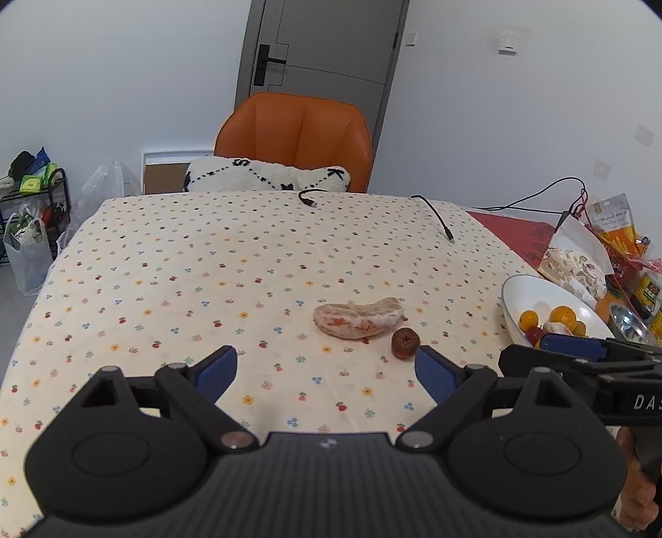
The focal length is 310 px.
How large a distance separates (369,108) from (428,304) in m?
1.674

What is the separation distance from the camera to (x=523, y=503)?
0.113 ft

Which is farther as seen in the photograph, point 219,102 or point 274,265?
point 219,102

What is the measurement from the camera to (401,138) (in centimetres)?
155.8

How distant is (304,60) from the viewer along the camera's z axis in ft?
4.410

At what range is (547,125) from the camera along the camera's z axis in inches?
29.99

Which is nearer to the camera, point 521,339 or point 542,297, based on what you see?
point 521,339

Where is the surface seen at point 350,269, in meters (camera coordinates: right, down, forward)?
(0.026, -0.008, 0.356)

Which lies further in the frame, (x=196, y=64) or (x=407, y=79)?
(x=407, y=79)

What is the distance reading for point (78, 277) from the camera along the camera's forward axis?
9.90 inches

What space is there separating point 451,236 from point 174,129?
150.5 cm

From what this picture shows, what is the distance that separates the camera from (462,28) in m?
0.976

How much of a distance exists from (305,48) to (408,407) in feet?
5.615

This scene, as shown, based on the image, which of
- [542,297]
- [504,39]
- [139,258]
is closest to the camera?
[139,258]

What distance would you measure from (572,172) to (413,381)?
0.952 meters

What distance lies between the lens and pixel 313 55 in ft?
4.400

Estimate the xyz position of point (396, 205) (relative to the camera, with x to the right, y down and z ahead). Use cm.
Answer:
(13.0, -13.5, 56.7)

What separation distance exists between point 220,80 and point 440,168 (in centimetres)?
119.0

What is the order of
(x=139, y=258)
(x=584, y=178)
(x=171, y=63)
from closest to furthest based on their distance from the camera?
(x=139, y=258) → (x=584, y=178) → (x=171, y=63)

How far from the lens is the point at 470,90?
1051mm

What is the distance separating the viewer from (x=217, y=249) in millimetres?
341

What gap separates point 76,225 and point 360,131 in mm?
1450

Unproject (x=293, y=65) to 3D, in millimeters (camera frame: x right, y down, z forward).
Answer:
(-184, -1118, 1347)
